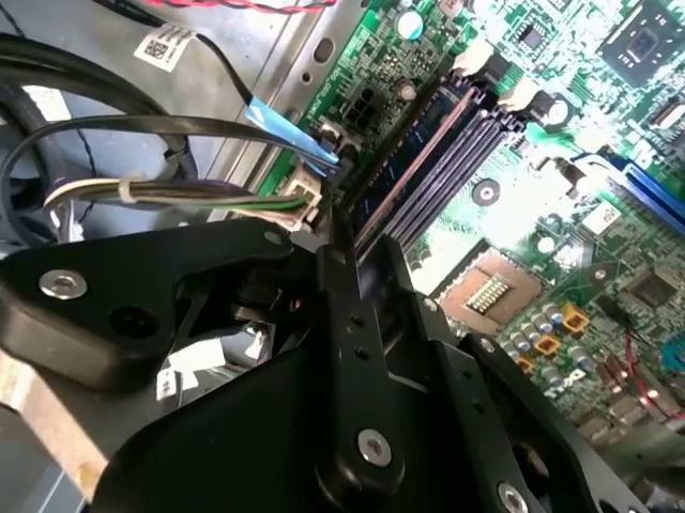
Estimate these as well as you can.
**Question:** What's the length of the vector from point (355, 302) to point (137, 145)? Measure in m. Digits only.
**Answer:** 0.136

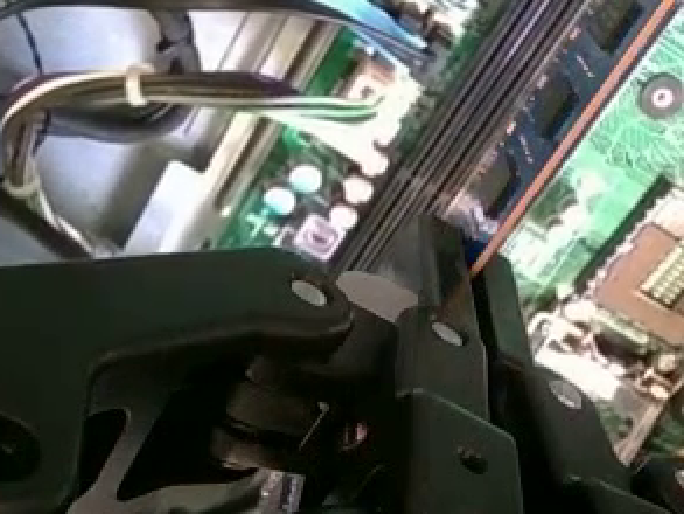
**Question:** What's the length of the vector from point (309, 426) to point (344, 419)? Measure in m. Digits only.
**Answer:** 0.004

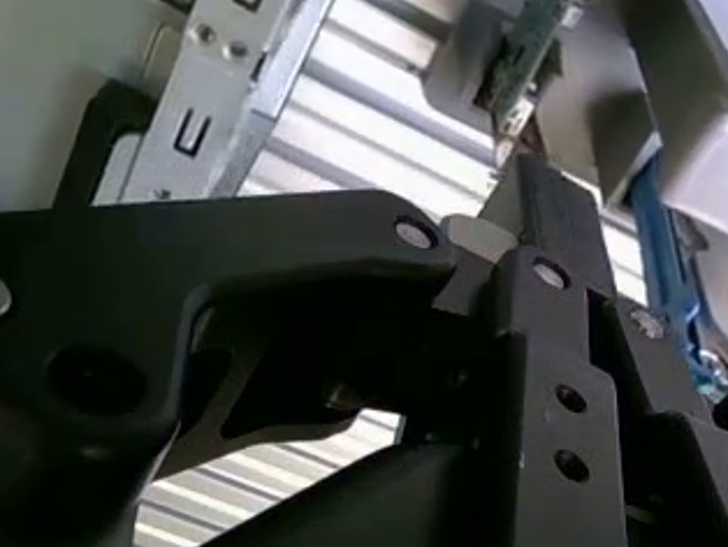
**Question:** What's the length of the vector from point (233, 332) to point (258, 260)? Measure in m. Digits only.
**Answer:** 0.009

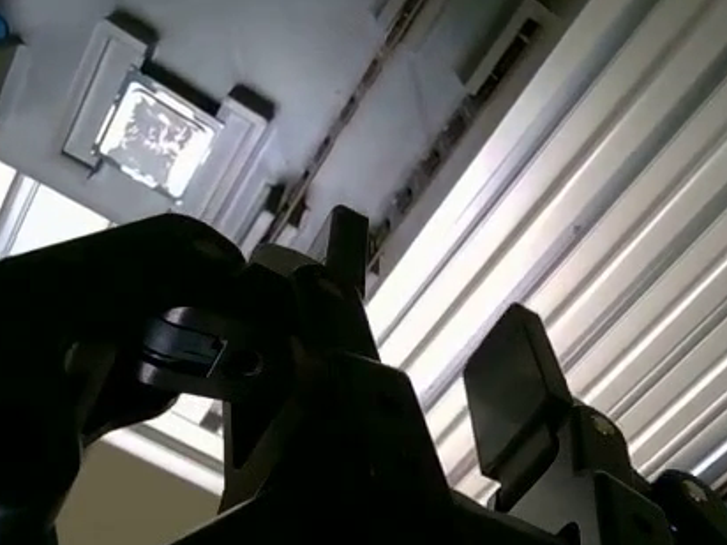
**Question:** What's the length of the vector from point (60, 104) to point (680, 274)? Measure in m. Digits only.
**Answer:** 0.257

